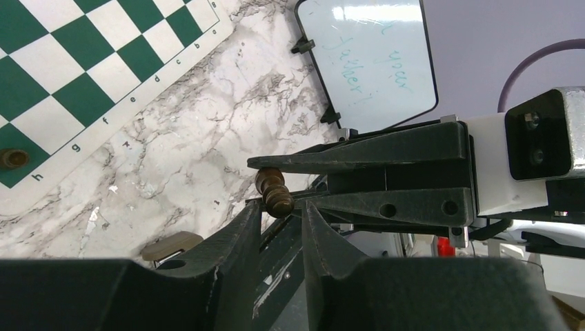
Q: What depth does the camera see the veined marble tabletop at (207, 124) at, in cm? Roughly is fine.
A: Its depth is about 39 cm.
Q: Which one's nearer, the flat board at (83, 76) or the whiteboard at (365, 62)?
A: The flat board, I think.
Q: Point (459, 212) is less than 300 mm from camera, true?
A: Yes
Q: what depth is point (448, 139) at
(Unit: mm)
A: It's roughly 164 mm from the lens.
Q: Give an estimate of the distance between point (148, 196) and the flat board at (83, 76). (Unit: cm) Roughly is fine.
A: Estimated: 13 cm.
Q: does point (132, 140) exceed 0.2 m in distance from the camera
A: Yes
